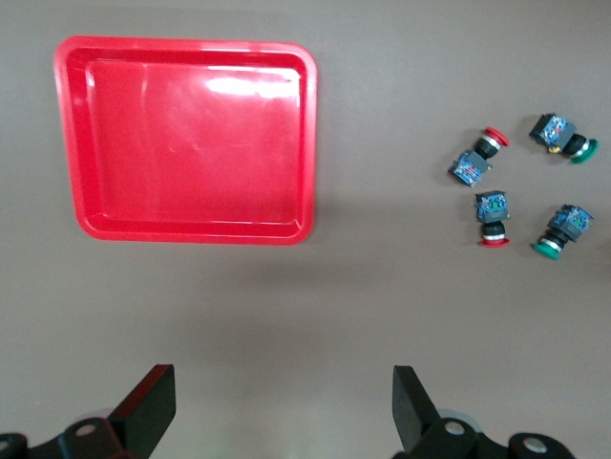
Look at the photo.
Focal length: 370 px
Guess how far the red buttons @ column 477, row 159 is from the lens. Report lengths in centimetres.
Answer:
It's about 49.5 cm away.
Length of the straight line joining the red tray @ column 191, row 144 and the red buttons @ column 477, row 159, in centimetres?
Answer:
Roughly 39.2 cm in a straight line.
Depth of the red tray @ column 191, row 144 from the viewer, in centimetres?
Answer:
Close to 51.5 cm.
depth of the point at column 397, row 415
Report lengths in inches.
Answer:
Depth: 5.6 in.
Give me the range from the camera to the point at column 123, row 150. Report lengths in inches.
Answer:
Around 20.4 in.
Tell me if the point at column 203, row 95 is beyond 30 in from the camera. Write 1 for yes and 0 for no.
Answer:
0
